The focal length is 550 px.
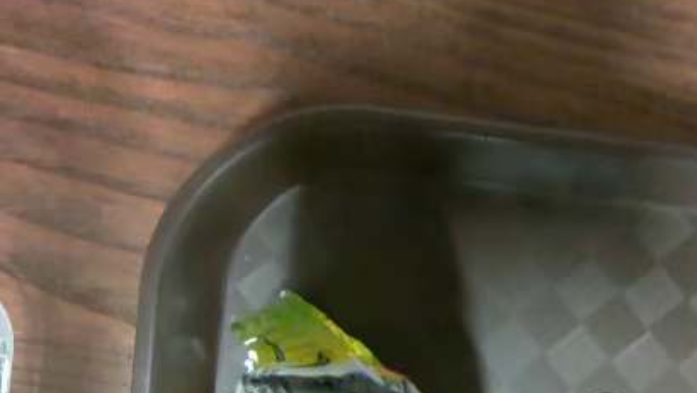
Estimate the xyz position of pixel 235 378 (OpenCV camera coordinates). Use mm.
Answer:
(-29, 47, 144)

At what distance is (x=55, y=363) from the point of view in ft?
0.49

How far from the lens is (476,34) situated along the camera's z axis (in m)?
0.14

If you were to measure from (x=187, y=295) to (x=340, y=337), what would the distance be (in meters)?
0.04

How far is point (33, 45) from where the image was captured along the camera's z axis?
0.15 meters

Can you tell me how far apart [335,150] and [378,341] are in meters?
0.05

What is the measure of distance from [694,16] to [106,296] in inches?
6.61

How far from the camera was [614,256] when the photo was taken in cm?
13.5

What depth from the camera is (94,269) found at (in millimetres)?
149

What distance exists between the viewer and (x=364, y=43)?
0.14m

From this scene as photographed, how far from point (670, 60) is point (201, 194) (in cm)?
12.4

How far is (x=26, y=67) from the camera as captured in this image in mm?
150

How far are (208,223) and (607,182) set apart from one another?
0.10 m

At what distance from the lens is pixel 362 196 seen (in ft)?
0.46

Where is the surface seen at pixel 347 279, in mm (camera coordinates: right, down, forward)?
(0, 21, 142)

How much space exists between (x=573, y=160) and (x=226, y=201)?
3.47 inches

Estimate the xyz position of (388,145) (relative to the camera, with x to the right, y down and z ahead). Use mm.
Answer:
(10, -13, 140)

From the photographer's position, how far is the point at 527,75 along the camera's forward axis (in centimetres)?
13.8
